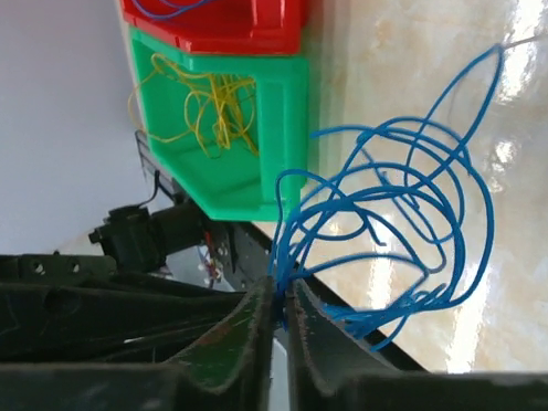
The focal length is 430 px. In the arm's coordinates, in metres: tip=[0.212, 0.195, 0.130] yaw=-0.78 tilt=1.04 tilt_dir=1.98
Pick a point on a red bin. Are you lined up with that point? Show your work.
Red bin: at (259, 18)
Spot straight below the gripper: (496, 196)
Gap right in the picture ≈ -0.142 m
Gap up in the picture ≈ 0.066 m
Picture right, in the arm's axes = (cos(yaw), sin(yaw)) = (cos(-0.78), sin(-0.78)) = (0.711, -0.703)
Picture up, in the arm's axes = (-sin(yaw), cos(yaw)) = (0.703, 0.711)
Move = gap right * picture right + gap up * picture up = -0.142 * (0.711, -0.703) + 0.066 * (0.703, 0.711) = (-0.055, 0.147) m
Target = tip + move = (0.212, 0.195) + (-0.055, 0.147) = (0.157, 0.342) m
Distance to move = sqrt((-0.055)^2 + 0.147^2) = 0.157 m
Lined up (within 0.02 m)? 0.157 >= 0.02, so no
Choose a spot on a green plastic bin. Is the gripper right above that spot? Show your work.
Green plastic bin: at (231, 186)
Spot straight below the gripper: (496, 196)
Gap right in the picture ≈ -0.191 m
Gap up in the picture ≈ -0.063 m (as if seen from straight overhead; perspective puts the point's pixel above the landing spot)
Picture right, in the arm's axes = (cos(yaw), sin(yaw)) = (cos(-0.78), sin(-0.78)) = (0.711, -0.703)
Picture up, in the arm's axes = (-sin(yaw), cos(yaw)) = (0.703, 0.711)
Move = gap right * picture right + gap up * picture up = -0.191 * (0.711, -0.703) + (-0.063) * (0.703, 0.711) = (-0.180, 0.089) m
Target = tip + move = (0.212, 0.195) + (-0.180, 0.089) = (0.032, 0.284) m
Distance to move = sqrt((-0.180)^2 + 0.089^2) = 0.201 m
Lined up (within 0.02 m)? 0.201 >= 0.02, so no
